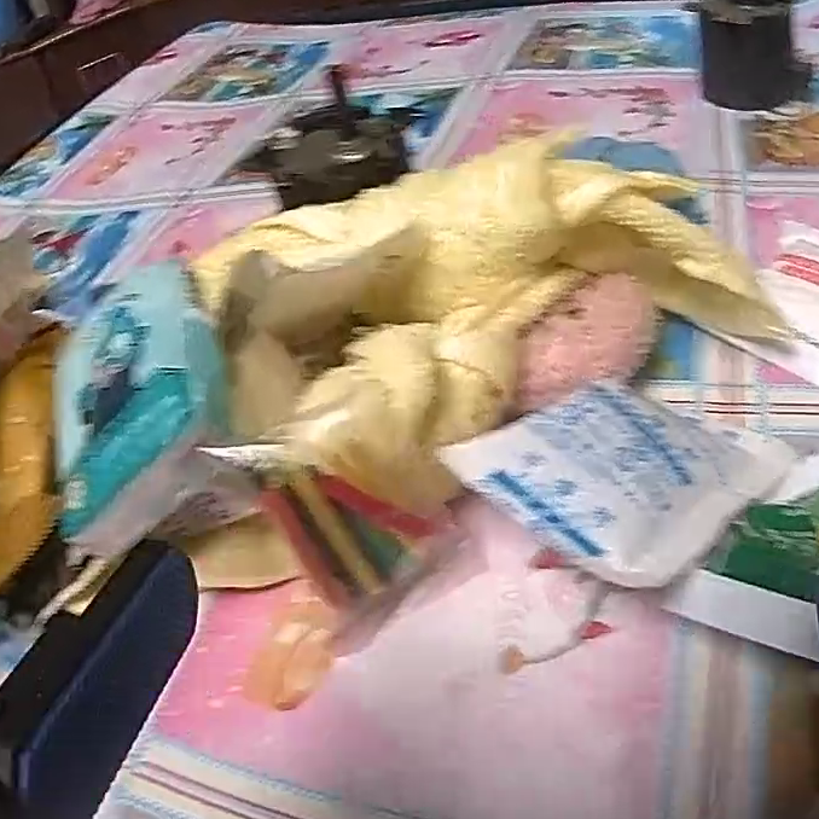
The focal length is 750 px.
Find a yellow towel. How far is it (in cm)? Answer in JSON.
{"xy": [469, 250], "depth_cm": 22.4}
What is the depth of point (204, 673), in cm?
17.4
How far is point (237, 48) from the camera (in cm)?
62.8
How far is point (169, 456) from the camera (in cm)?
15.5
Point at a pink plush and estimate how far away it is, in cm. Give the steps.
Pixel: (590, 335)
Edge pixels: (522, 357), (659, 314)
Apparent span = sqrt((659 - 522)^2 + (357 - 314)^2) = 144 px
Actual span: about 4.4 cm
Distance = focal length * actual span / apparent span = 750 * 4.4 / 144 = 22.9 cm
